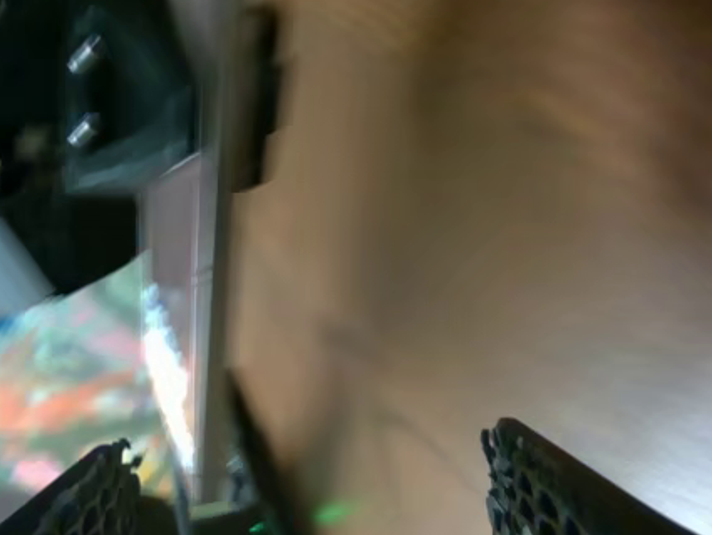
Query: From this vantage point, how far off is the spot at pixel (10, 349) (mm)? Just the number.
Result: 889
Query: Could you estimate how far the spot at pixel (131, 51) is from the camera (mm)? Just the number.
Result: 115
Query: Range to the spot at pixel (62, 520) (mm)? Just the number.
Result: 69
